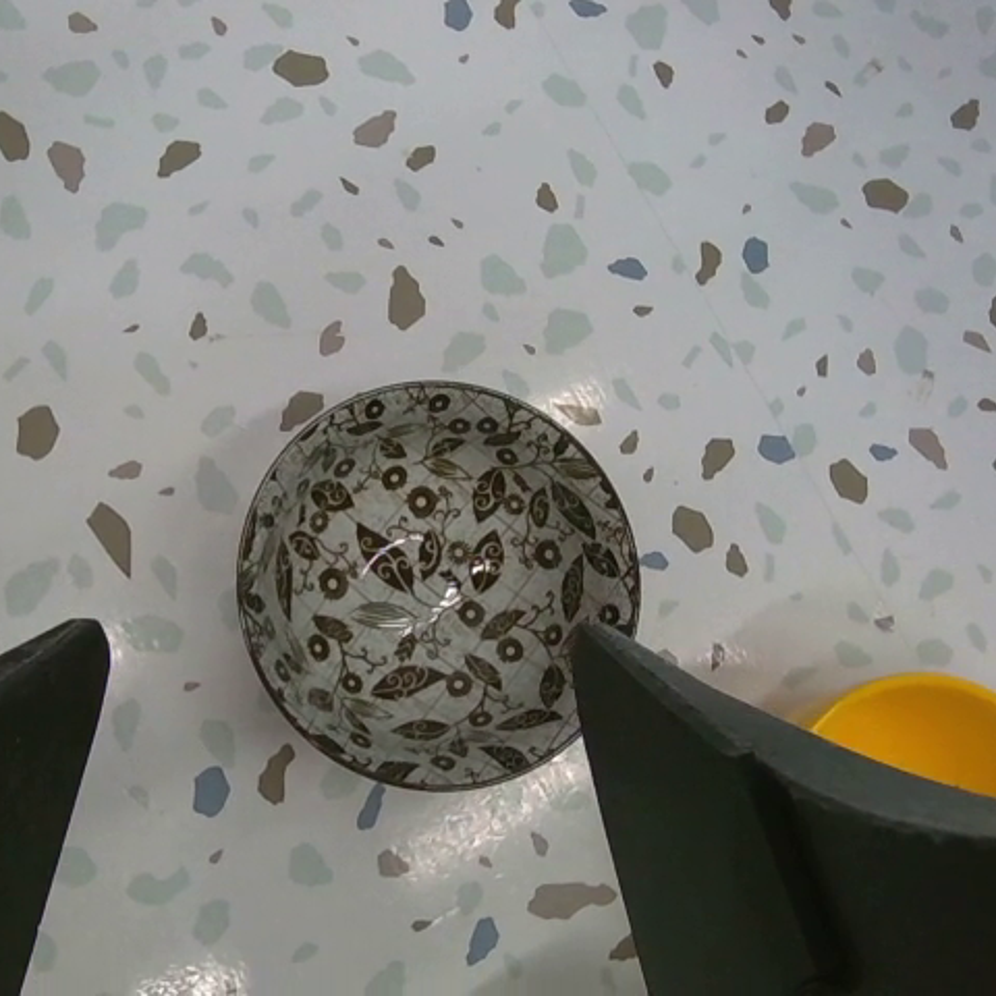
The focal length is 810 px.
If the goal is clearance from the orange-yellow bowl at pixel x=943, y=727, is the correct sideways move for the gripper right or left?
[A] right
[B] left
[B] left
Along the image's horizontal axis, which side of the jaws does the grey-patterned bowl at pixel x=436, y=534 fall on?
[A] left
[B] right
[B] right
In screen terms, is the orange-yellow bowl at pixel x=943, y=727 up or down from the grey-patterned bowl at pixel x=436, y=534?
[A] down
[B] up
[A] down
